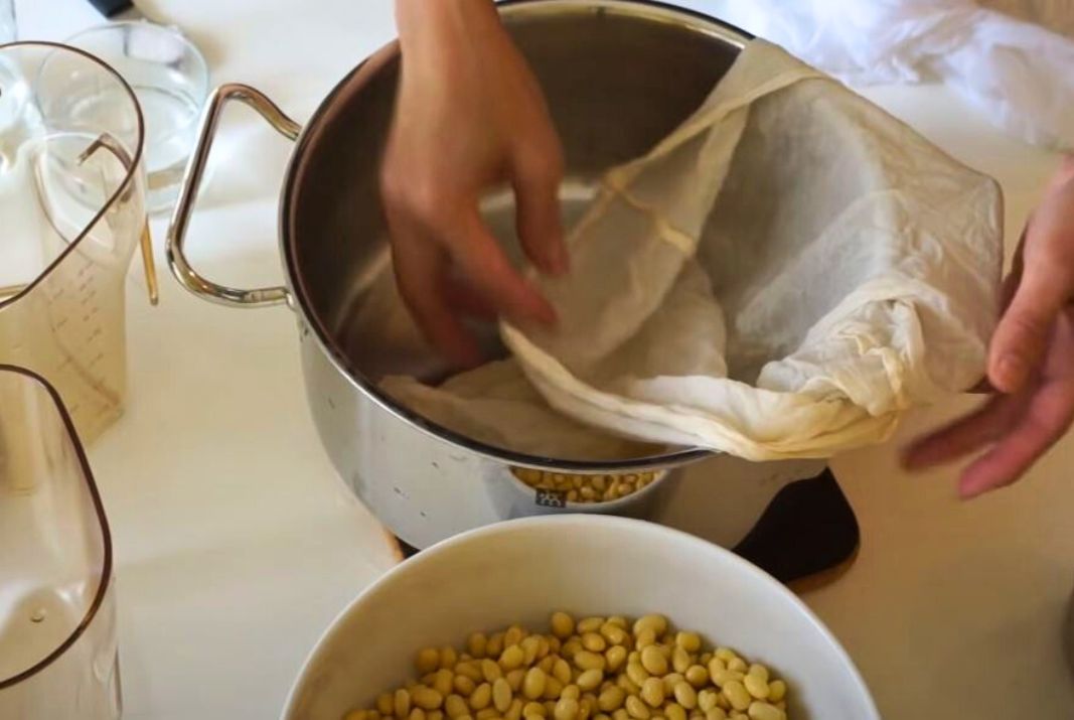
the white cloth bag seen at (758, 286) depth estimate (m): 0.97
